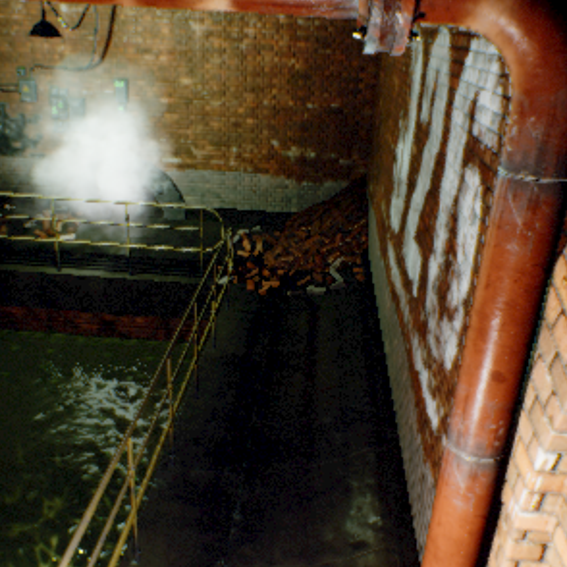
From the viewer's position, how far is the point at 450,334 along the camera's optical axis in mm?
3915

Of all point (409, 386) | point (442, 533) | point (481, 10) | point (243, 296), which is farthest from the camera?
point (243, 296)

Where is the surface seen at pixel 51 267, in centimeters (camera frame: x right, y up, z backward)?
(-411, 26, -1100)

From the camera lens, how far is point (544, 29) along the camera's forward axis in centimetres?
165

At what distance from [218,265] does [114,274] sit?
1.85m

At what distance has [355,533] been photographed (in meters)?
4.97

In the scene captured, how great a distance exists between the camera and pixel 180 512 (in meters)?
5.58

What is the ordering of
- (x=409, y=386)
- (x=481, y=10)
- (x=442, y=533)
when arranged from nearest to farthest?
1. (x=481, y=10)
2. (x=442, y=533)
3. (x=409, y=386)

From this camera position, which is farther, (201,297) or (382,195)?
(201,297)

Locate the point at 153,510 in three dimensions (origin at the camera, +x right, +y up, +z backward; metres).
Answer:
(-1.19, -2.09, -5.59)

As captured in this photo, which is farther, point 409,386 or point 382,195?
point 382,195

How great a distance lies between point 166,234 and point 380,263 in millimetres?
5323

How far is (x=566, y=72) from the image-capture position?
1679 mm

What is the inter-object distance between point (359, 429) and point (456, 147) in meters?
3.17

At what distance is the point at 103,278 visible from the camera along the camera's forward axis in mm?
10695

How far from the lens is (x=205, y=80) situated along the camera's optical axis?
11.6 m

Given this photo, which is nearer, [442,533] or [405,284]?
[442,533]

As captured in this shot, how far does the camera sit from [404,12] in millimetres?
1595

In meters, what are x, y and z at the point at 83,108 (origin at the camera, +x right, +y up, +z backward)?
(-3.74, 3.24, -11.79)

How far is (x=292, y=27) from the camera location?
440 inches

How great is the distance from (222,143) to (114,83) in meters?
2.22

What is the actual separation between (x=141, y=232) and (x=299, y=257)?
3252 millimetres

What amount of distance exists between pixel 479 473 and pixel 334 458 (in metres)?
3.95
